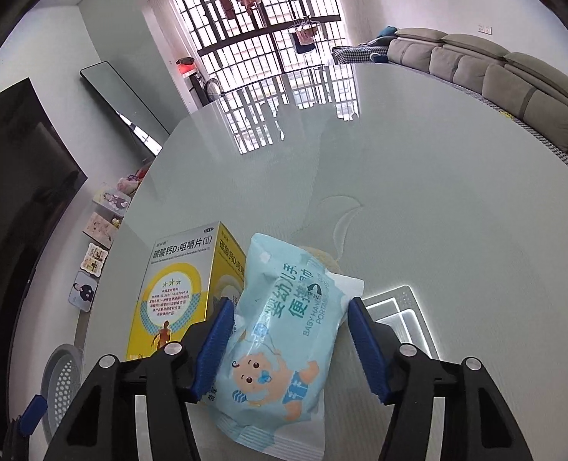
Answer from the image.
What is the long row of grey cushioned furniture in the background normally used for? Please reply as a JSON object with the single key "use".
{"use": "sitting"}
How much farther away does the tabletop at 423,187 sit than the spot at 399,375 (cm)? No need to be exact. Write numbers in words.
seventeen centimetres
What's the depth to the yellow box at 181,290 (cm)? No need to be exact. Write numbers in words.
thirteen centimetres
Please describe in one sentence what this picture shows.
A black gripper holds a light blue packet with a cartoon figure over a smooth grey surface, beside a yellow and white box, in a room with a barred window and grey cushioned seating.
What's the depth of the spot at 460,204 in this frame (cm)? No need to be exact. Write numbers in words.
twenty centimetres
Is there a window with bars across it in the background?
Yes, there is a barred window in the background.
